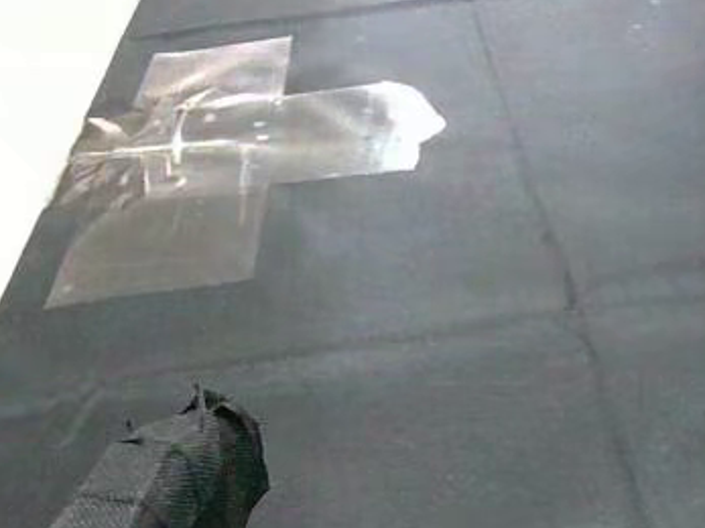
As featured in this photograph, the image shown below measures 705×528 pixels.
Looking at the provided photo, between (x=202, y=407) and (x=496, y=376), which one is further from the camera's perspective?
(x=496, y=376)

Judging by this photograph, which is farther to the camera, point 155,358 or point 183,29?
point 183,29

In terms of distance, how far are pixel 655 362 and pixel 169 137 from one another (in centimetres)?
18.9

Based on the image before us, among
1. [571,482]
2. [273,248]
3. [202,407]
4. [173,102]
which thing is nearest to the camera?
[202,407]

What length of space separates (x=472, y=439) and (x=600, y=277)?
0.063 m

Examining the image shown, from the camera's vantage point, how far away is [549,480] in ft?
0.545

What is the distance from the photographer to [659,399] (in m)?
0.177

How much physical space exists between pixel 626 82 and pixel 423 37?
0.286ft

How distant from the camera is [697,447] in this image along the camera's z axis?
16.6 centimetres

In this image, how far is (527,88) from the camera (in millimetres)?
296

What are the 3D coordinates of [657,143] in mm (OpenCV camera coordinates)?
(96, -38, 256)

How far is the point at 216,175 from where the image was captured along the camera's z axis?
0.279 m

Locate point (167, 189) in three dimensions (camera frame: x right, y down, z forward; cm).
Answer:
(-5.8, -2.3, 27.6)

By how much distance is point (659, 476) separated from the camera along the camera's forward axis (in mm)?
162

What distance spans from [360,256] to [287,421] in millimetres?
61

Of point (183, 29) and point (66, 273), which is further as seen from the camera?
point (183, 29)

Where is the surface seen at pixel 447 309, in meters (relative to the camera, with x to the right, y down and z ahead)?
(0.025, 0.012, 0.212)

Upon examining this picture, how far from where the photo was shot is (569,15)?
336mm

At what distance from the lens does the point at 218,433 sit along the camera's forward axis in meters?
0.087

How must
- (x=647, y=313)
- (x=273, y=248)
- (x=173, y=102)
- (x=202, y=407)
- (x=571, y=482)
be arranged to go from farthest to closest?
(x=173, y=102) > (x=273, y=248) > (x=647, y=313) > (x=571, y=482) > (x=202, y=407)

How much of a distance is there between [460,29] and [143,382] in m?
0.204

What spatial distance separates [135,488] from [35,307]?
0.178m

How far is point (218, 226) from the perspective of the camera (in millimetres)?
257
